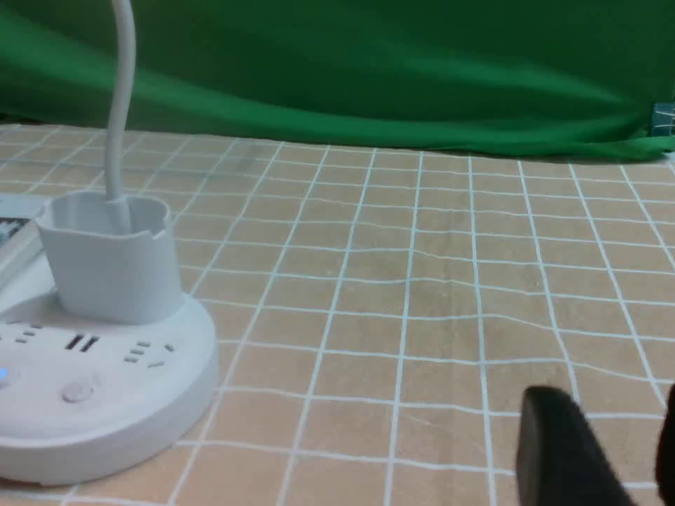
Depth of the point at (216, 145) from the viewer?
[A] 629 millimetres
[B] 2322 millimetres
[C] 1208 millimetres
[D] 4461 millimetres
[A] 629 millimetres

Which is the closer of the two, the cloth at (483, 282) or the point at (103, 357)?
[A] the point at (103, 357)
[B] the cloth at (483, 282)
[A] the point at (103, 357)

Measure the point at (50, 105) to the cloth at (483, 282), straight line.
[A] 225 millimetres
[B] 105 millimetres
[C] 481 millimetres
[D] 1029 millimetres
[C] 481 millimetres

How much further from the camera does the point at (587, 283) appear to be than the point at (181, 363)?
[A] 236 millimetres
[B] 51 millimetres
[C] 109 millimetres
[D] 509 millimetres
[C] 109 millimetres

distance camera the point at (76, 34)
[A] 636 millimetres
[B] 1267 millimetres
[A] 636 millimetres

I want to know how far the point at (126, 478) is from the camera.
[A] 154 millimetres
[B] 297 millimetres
[B] 297 millimetres

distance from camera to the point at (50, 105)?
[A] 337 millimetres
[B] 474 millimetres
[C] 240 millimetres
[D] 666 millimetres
[D] 666 millimetres

